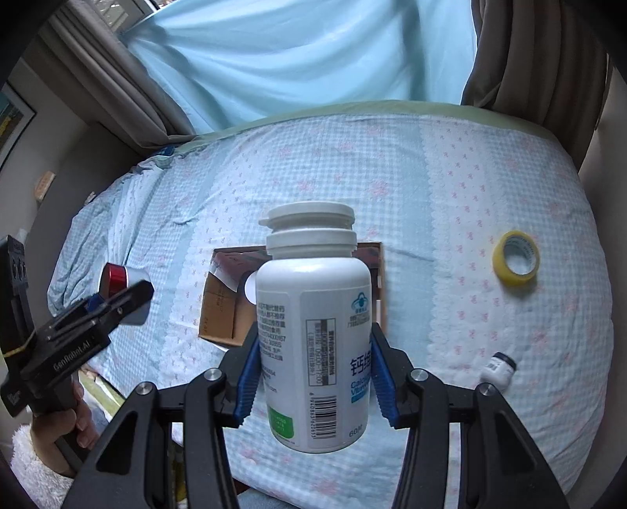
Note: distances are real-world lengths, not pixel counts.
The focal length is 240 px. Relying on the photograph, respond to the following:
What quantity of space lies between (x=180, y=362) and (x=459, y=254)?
2.100 feet

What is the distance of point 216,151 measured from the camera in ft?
2.352

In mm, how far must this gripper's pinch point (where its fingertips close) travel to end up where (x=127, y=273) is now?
168

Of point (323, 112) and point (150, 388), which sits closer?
point (150, 388)

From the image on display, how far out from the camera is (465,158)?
0.424 metres

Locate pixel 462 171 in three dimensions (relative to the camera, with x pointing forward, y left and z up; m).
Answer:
(0.419, -0.324, 0.209)

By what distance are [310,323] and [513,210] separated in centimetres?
51.5

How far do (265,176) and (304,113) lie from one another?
0.871 feet

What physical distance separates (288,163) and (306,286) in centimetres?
57.5

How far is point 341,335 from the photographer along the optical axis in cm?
7.8

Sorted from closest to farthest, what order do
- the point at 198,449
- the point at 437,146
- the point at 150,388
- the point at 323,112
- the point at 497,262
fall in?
the point at 198,449 < the point at 150,388 < the point at 497,262 < the point at 437,146 < the point at 323,112

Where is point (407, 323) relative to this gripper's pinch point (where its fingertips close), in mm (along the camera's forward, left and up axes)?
(244, -155, -58)

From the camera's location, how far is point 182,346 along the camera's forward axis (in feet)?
1.615

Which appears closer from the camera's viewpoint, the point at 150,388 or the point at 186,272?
the point at 150,388

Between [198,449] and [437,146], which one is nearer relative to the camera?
[198,449]

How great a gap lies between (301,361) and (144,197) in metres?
0.994

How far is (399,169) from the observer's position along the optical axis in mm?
471

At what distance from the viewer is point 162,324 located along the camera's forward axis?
0.537m

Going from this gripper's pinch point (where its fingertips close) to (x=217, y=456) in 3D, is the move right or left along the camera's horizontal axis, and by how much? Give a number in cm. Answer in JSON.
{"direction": "left", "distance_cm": 2.5}

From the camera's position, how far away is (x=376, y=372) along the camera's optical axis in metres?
0.087

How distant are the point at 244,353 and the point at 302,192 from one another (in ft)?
1.600

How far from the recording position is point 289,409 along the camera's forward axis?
8.0cm

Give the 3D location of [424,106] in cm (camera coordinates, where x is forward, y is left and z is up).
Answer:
(50.8, -31.0, 45.4)

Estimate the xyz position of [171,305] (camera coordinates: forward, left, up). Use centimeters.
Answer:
(54.6, 37.3, -9.9)

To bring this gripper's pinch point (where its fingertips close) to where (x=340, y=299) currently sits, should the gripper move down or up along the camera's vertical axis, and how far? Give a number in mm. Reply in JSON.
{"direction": "up", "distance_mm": 26}

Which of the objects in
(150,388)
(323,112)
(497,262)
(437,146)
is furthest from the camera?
(323,112)

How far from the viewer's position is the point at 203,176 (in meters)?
0.687
